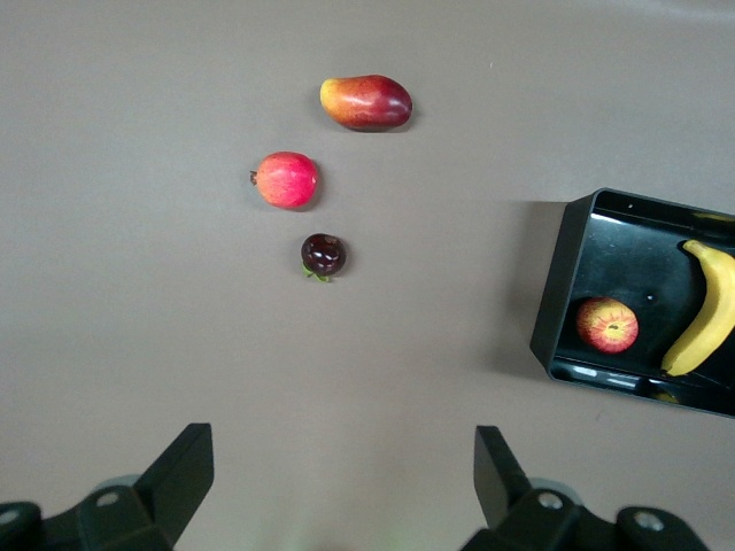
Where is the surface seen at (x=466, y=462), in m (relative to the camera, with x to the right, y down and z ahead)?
(0.146, 0.277, 0.676)

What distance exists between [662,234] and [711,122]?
0.162 metres

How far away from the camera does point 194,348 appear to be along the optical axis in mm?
667

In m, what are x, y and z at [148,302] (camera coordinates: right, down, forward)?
(-0.332, 0.033, 0.660)

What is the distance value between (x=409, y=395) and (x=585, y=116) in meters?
0.466

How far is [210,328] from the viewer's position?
662mm

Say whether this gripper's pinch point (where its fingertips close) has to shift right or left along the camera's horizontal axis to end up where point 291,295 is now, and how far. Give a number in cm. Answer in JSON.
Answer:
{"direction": "left", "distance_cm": 10.7}

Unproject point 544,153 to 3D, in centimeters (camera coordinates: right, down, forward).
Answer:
(24.2, -17.7, 61.6)

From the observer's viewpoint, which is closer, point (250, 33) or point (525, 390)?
point (250, 33)

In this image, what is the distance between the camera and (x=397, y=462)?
0.679 metres

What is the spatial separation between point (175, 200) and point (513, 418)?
0.593m

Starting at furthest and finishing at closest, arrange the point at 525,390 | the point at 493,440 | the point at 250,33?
the point at 525,390 > the point at 250,33 > the point at 493,440

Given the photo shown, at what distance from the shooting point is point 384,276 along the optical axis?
643 mm

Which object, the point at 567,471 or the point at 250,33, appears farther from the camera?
the point at 567,471

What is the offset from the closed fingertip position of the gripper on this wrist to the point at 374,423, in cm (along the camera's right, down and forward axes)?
(1.6, 15.3, 50.8)

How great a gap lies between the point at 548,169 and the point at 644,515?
59.2 centimetres

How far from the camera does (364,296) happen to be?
64.8 centimetres

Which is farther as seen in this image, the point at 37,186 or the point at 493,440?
the point at 37,186

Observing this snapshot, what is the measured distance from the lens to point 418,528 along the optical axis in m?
0.693

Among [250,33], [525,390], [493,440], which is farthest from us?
[525,390]

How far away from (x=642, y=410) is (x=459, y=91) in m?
0.537

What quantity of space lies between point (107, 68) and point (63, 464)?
607mm

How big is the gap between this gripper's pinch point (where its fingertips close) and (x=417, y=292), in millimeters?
489

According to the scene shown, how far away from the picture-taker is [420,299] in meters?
0.646

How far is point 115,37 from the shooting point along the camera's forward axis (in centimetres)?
61.5

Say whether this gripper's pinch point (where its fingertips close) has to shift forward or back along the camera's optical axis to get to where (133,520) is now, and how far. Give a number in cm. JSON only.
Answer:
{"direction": "back", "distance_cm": 6.9}

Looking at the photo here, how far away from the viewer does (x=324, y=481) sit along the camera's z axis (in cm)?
68.8
